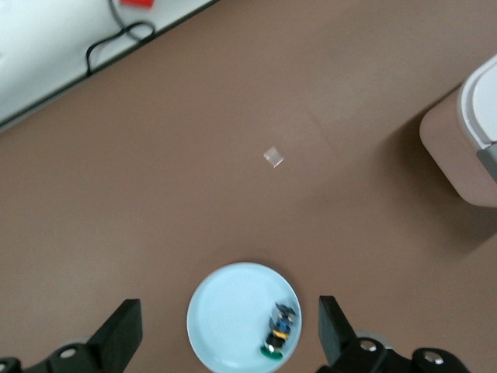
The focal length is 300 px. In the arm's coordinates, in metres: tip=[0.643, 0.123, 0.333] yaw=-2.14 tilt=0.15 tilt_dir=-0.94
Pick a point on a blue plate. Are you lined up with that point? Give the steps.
Blue plate: pixel (226, 311)
Spot straight below the gripper: (234, 237)
Gap right in the picture ≈ -0.017 m
Gap up in the picture ≈ -0.120 m
Picture right, in the arm's axes = (cos(yaw), sin(yaw)) = (cos(-2.14), sin(-2.14)) = (-0.539, -0.842)
Picture up, in the arm's axes = (-sin(yaw), cos(yaw)) = (0.842, -0.539)
Move = gap right × picture right + gap up × picture up = -0.017 × (-0.539, -0.842) + (-0.120) × (0.842, -0.539) = (-0.092, 0.079) m
New position = tip + move = (0.643, 0.123) + (-0.092, 0.079) = (0.551, 0.202) m
Length of the move = √((-0.092)² + 0.079²) = 0.121 m
Lined up (within 0.02 m)? 0.121 ≥ 0.02, so no
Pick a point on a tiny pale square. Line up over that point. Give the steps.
Tiny pale square: pixel (274, 156)
Spot straight below the gripper: (234, 237)
Gap right in the picture ≈ 0.071 m
Gap up in the picture ≈ 0.136 m
Picture right, in the arm's axes = (cos(yaw), sin(yaw)) = (cos(-2.14), sin(-2.14)) = (-0.539, -0.842)
Picture up, in the arm's axes = (-sin(yaw), cos(yaw)) = (0.842, -0.539)
Move = gap right × picture right + gap up × picture up = 0.071 × (-0.539, -0.842) + 0.136 × (0.842, -0.539) = (0.076, -0.133) m
New position = tip + move = (0.643, 0.123) + (0.076, -0.133) = (0.719, -0.010) m
Length of the move = √(0.076² + (-0.133)²) = 0.153 m
Already lined up (within 0.02 m)? 0.153 ≥ 0.02, so no
